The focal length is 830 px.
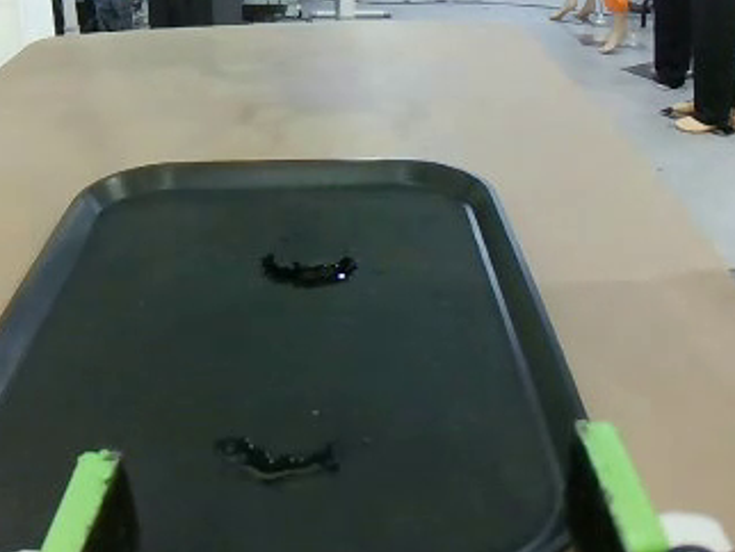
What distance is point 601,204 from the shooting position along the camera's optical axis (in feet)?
1.57

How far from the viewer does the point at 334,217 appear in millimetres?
474

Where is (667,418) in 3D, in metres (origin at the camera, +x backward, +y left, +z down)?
(-0.319, -0.121, 0.059)

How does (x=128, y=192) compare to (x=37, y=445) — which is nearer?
(x=37, y=445)

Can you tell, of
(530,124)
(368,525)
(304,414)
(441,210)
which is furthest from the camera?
(530,124)

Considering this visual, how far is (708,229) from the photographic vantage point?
239.7 centimetres

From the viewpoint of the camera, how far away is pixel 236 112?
0.65m

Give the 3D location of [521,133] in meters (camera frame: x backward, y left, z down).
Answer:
(-0.585, -0.112, -0.100)

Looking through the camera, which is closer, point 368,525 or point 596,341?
point 368,525

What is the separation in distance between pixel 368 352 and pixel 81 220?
0.21 metres

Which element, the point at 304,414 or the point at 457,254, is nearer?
the point at 304,414

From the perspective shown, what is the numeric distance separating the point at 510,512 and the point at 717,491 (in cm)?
8.0

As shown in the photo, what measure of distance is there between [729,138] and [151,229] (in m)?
2.98

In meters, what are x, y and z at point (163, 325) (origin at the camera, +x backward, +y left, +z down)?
(-0.383, 0.095, 0.024)

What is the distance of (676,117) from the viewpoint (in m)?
3.10

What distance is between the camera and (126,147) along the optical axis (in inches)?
23.06

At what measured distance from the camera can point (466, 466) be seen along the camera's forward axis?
0.30 meters

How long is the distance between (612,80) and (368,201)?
3.38 meters

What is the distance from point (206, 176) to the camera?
0.51 metres

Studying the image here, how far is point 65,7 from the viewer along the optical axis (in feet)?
9.11

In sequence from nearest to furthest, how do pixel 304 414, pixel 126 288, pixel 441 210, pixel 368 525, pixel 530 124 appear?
pixel 368 525, pixel 304 414, pixel 126 288, pixel 441 210, pixel 530 124

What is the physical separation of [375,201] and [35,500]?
0.27 metres

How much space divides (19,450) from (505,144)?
0.39 metres
